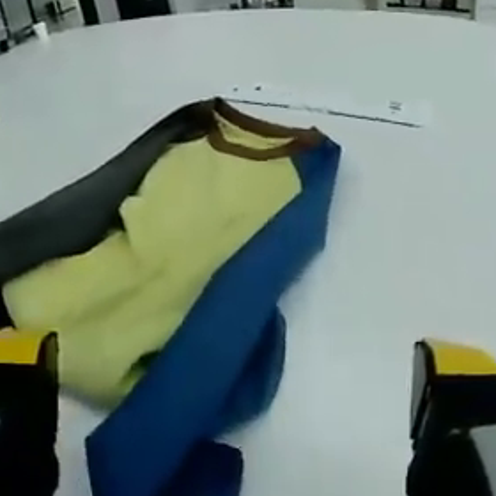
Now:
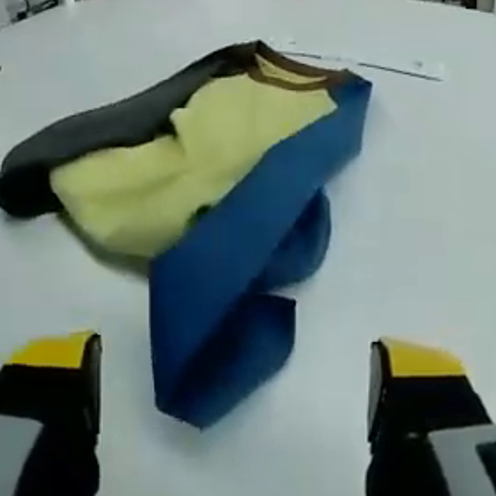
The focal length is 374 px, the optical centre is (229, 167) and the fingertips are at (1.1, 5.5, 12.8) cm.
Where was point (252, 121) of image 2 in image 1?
[210, 208]
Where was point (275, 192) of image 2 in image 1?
[225, 325]
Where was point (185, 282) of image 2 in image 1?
[128, 448]
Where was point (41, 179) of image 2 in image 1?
out of view
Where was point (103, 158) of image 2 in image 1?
[54, 269]
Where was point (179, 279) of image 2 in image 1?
[122, 444]
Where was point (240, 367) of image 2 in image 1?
out of view
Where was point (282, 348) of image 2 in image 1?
out of view
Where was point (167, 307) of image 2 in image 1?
[109, 479]
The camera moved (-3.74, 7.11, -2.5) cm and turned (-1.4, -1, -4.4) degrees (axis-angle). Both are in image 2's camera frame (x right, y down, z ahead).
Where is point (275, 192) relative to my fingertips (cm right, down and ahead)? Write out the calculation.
Same point in image 1: (225, 325)
Lens distortion: too large to triangulate
Depth ≈ 20.9 cm
Right of the camera = (x − centre x) × depth / focal length = (275 − 229) × 20.9 / 374 = 2.6 cm
Down from the camera = (y − centre y) × depth / focal length = (192 − 167) × 20.9 / 374 = 1.4 cm
From the fingertips = (right, down, depth) − fingertips = (2.6, 1.4, 20.9) − (1.1, 5.5, 12.8) = (1.5, -4.1, 8.1) cm
If I closed now, would that point be between the fingertips? no
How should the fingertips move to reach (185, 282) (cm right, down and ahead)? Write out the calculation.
Same point in image 1: (128, 448)
Lens distortion: too large to triangulate
Depth ≈ 15.2 cm
Right of the camera ≈ -1.9 cm
Down from the camera ≈ 4.9 cm
From the fingertips = (right, down, depth) − fingertips = (-1.9, 4.9, 15.2) − (1.1, 5.5, 12.8) = (-3.0, -0.6, 2.4) cm
If I closed now, would that point be between the fingertips? no
